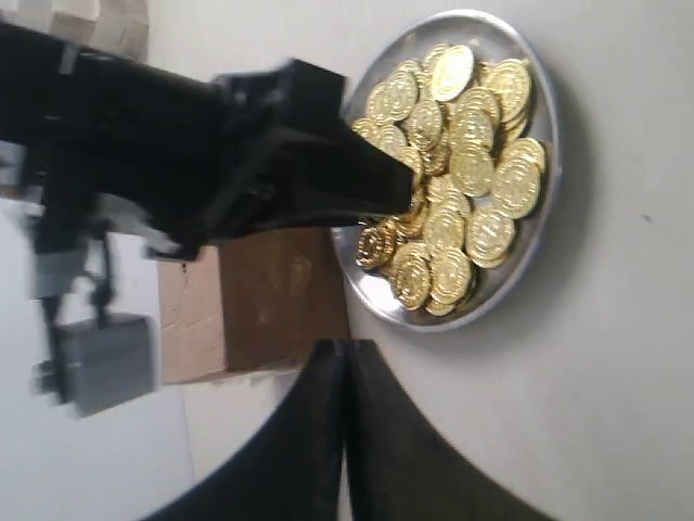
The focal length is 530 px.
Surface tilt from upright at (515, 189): 83 deg
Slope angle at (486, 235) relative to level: 6 deg
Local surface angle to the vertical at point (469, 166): 78 deg
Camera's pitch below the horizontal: 37 deg
